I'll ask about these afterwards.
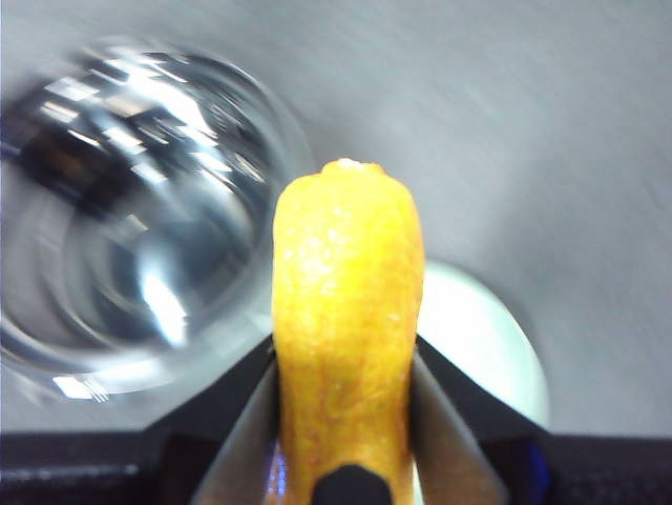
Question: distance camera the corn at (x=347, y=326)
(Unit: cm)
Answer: 9.9 cm.

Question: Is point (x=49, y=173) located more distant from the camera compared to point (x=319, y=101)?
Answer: No.

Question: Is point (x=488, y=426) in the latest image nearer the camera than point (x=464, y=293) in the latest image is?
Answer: Yes.

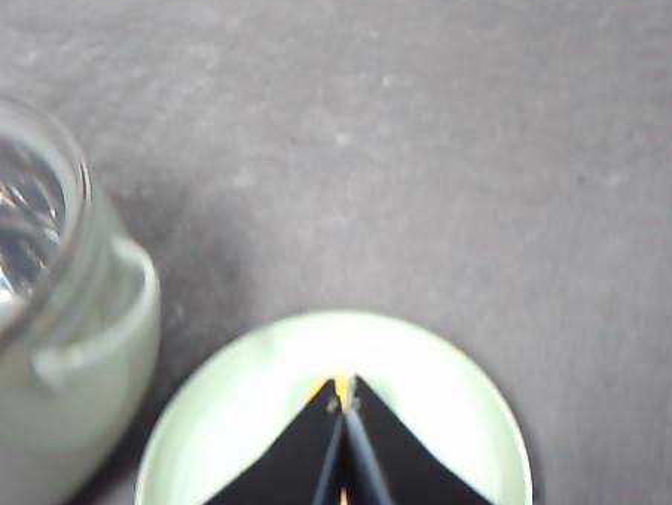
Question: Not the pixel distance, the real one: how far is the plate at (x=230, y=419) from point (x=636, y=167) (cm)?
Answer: 34.4 cm.

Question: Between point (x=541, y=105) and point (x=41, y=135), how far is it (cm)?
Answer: 38.3 cm.

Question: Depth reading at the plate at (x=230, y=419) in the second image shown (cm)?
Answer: 38.7 cm.

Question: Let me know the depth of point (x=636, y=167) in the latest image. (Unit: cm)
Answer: 49.8 cm.

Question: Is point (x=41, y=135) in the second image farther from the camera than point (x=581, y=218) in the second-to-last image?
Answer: No.

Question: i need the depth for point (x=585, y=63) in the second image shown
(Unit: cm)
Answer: 58.4 cm.

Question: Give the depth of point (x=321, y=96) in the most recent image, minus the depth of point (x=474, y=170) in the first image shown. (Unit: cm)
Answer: 13.3 cm.

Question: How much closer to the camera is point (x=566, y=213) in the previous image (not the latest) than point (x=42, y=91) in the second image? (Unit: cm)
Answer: 17.9 cm.

